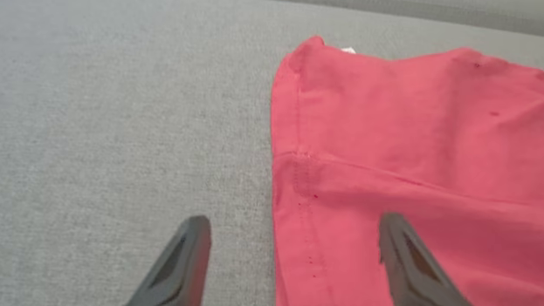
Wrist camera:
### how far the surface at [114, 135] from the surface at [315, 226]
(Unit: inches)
Approx. 4.8 inches.

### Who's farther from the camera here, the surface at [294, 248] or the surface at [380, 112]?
The surface at [380, 112].

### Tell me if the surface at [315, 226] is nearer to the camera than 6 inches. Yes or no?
No.

